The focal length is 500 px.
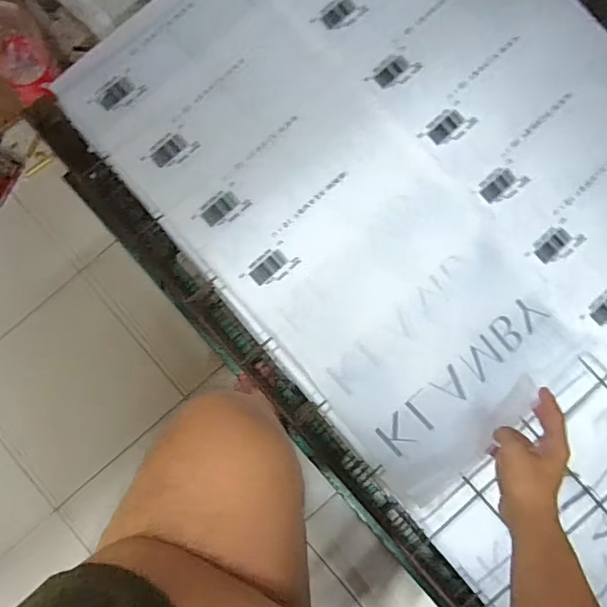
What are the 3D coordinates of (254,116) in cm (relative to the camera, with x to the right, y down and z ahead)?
(-6.5, -23.5, 63.0)

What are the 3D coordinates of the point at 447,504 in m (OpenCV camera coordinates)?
(0.172, 0.246, 0.637)

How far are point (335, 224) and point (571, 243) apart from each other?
0.293 metres

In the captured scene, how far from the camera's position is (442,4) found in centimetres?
69.2

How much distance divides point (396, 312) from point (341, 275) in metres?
0.081

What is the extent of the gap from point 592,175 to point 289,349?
0.439 m

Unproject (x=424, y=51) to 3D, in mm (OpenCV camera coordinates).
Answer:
(150, -325, 677)

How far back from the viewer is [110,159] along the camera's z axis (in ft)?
2.017

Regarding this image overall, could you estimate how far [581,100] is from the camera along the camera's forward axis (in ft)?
2.275

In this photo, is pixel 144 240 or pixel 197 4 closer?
pixel 197 4

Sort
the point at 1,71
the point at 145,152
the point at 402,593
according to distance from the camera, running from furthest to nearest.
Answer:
1. the point at 402,593
2. the point at 1,71
3. the point at 145,152

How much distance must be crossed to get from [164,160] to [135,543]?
458mm

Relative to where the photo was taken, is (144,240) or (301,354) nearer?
(301,354)

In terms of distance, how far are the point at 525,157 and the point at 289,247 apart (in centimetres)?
32.1

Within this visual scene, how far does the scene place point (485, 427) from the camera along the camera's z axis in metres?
0.609

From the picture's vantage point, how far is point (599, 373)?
66.4 cm

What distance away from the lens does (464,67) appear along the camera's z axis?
682mm

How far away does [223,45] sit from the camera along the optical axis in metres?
0.635

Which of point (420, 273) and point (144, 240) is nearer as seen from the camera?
point (420, 273)

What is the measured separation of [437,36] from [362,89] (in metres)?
0.125

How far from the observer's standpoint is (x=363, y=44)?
66.5 centimetres

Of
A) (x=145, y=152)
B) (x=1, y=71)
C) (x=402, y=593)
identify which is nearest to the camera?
(x=145, y=152)

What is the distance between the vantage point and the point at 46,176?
2.949ft
